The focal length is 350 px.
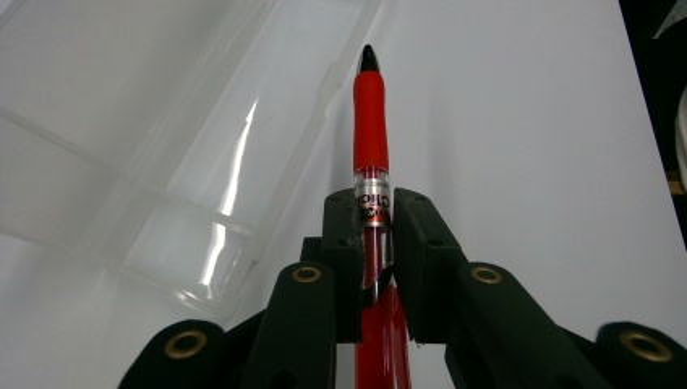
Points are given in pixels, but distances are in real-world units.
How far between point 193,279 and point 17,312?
0.096 m

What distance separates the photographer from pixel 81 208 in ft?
0.620

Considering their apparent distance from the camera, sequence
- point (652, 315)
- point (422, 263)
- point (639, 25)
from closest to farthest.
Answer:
1. point (422, 263)
2. point (652, 315)
3. point (639, 25)

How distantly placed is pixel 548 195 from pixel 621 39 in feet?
0.347

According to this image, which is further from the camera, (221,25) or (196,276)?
(221,25)

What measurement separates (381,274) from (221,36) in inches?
8.20

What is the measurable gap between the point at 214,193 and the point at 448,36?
0.164 metres

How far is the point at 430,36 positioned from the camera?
0.211 meters

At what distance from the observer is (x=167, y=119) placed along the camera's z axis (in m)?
0.212

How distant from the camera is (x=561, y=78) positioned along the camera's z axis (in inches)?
7.55

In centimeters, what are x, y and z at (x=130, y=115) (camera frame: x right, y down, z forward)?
(-11.8, -4.4, 19.3)

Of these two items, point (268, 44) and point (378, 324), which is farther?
point (268, 44)

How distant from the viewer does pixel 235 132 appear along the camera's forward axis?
20.3 cm

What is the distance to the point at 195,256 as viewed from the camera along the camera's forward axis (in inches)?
7.10

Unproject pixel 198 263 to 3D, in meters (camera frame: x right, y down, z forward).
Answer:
(-0.074, 0.035, 0.179)

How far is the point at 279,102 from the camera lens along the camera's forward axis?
0.207 meters

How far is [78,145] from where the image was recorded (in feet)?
0.573

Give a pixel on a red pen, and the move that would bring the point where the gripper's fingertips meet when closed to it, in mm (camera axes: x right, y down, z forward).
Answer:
(370, 122), offset (-2, -29, -9)
